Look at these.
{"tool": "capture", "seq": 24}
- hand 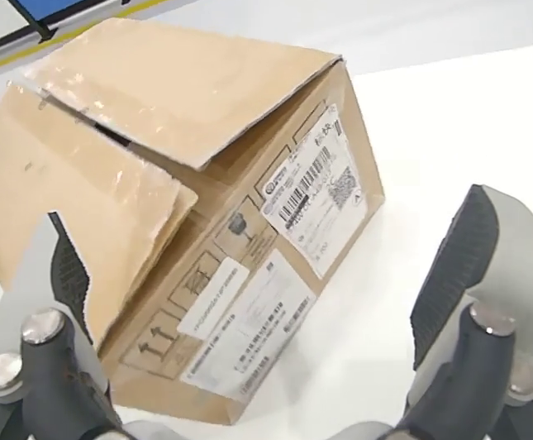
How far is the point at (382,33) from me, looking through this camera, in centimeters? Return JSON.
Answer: {"result_cm": 137.6}
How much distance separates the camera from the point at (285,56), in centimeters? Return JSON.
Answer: {"result_cm": 24.3}
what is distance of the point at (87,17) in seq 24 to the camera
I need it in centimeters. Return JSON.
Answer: {"result_cm": 245.6}
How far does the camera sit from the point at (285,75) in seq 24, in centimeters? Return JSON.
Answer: {"result_cm": 23.1}
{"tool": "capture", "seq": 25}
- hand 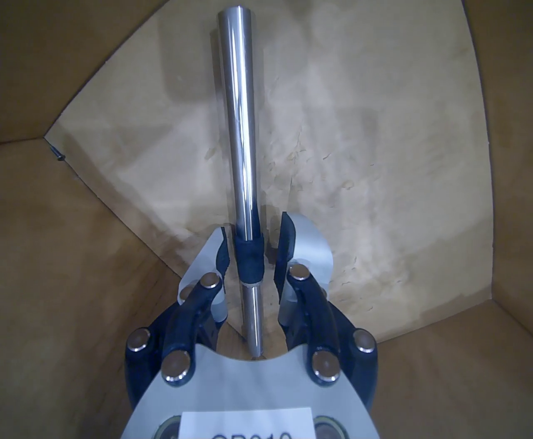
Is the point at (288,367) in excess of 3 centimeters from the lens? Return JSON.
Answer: {"result": true}
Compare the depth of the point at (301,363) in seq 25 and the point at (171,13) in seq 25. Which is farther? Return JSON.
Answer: {"result": "point at (171,13) in seq 25"}
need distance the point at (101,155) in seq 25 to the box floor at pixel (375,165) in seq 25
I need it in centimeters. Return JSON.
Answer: {"result_cm": 17.2}
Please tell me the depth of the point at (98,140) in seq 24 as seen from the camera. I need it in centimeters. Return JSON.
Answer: {"result_cm": 27.2}
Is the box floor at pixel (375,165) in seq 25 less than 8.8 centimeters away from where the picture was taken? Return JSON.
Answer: {"result": false}
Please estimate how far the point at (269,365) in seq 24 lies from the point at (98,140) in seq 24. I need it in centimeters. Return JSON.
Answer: {"result_cm": 21.3}
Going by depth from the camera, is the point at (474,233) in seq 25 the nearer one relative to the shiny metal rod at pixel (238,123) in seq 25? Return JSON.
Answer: {"result": false}
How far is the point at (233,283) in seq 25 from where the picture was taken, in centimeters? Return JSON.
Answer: {"result_cm": 16.8}
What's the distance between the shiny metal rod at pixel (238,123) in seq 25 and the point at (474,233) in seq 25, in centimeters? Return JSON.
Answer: {"result_cm": 18.3}
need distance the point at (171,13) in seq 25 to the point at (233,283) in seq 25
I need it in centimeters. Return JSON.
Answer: {"result_cm": 17.5}
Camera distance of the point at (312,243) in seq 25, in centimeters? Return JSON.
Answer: {"result_cm": 10.1}
